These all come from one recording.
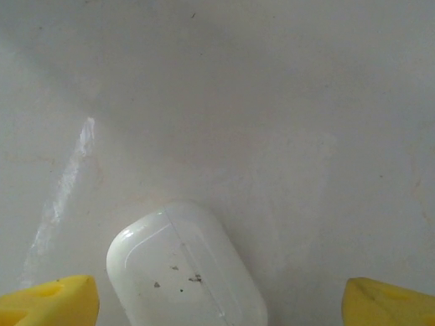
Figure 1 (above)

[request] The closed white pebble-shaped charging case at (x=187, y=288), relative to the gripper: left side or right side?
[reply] left
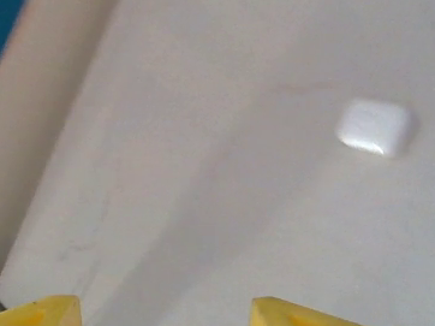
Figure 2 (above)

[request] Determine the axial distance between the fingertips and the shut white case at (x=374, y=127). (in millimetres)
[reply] 302 millimeters
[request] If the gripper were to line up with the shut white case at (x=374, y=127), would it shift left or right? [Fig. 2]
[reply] right
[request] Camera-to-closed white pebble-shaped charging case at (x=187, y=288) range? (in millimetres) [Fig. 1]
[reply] 127 millimeters
